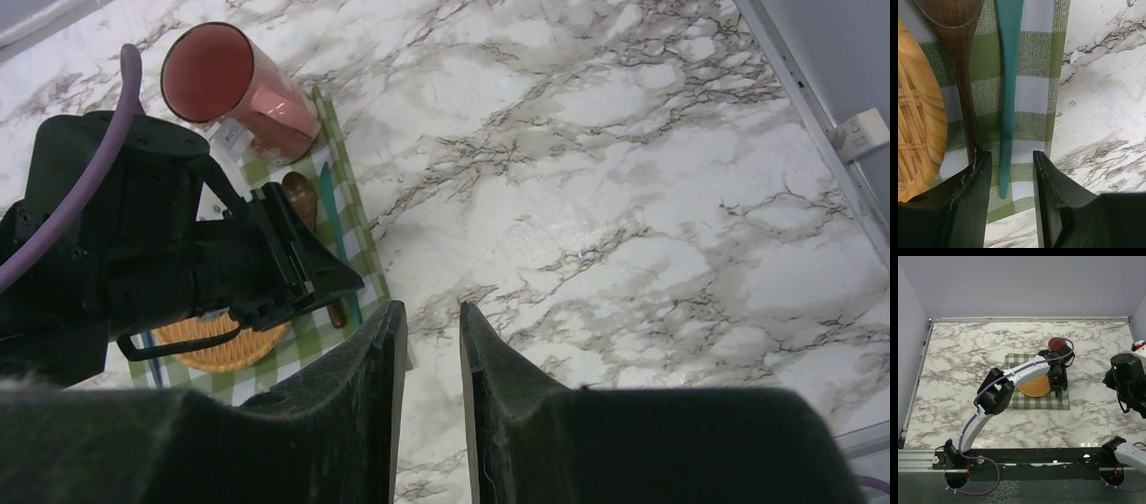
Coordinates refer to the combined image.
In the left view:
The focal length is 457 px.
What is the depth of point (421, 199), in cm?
44.2
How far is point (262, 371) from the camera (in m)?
0.447
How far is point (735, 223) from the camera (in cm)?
38.4
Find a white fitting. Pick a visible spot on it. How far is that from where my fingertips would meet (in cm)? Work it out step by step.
Where the fingertips would meet: pixel (431, 312), depth ≈ 14.9 cm
White fitting: pixel (866, 132), depth ≈ 36.8 cm
Forward = object depth - fingertip depth = 36.8 - 14.9 = 21.9 cm
Right of the fingertips ≈ 34.7 cm
Down from the fingertips ≈ -11.9 cm
Distance = sqrt(forward^2 + right^2 + down^2) = sqrt(21.9^2 + 34.7^2 + (-11.9)^2) = 42.7 cm
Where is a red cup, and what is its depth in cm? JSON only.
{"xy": [236, 90], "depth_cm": 35.9}
